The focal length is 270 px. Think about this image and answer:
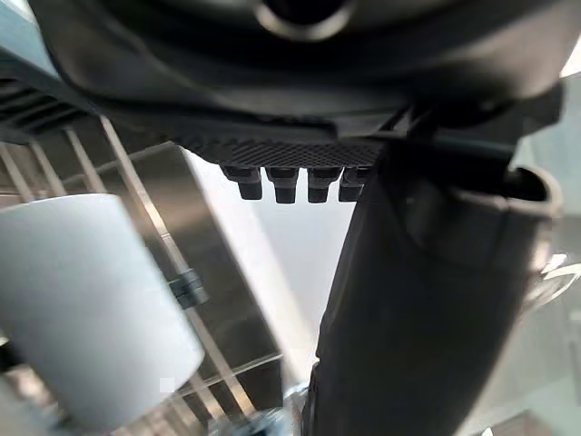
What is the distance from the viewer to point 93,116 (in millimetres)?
238

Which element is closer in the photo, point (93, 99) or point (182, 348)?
point (93, 99)

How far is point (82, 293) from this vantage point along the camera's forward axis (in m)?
0.129

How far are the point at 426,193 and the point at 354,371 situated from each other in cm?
4.4

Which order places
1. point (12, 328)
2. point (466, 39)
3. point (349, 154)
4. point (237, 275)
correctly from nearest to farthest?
1. point (466, 39)
2. point (349, 154)
3. point (12, 328)
4. point (237, 275)

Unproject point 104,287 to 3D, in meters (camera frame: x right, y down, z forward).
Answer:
(-0.103, 0.028, 0.140)

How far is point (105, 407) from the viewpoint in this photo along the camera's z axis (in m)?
0.126

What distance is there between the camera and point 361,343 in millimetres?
61

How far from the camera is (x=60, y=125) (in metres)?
0.211

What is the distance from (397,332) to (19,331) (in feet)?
0.494

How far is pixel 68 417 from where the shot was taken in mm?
120

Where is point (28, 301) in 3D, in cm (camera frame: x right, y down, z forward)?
(-11.6, 2.8, 11.2)

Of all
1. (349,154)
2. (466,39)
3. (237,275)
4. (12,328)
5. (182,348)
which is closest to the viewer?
(466,39)

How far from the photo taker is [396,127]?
54 mm

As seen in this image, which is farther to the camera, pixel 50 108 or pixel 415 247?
pixel 50 108

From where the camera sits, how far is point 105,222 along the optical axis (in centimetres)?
15.4

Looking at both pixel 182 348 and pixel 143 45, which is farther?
pixel 182 348

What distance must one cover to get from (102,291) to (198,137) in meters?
0.120

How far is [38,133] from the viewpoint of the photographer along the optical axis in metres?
0.197

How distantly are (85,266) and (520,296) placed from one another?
171 mm

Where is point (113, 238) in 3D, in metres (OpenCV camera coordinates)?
(-0.109, 0.003, 0.156)

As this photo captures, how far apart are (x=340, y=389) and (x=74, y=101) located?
27.5cm

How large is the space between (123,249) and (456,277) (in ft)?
0.570
